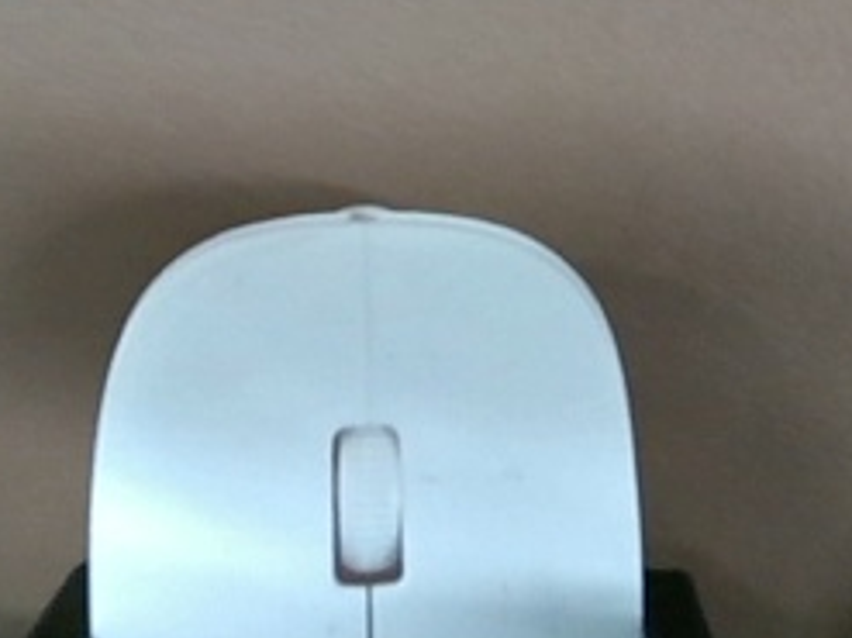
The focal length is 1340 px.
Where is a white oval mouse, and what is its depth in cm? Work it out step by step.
Position in the image: (370, 532)
Opposite edges: (91, 577), (639, 577)
Span in pixels = 639 - 91 = 548 px
Actual span: about 5.7 cm
Distance from the camera = focal length * actual span / span in pixels = 1340 * 5.7 / 548 = 13.9 cm
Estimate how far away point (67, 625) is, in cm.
14.2
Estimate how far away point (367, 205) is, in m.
0.161
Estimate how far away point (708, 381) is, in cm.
16.8
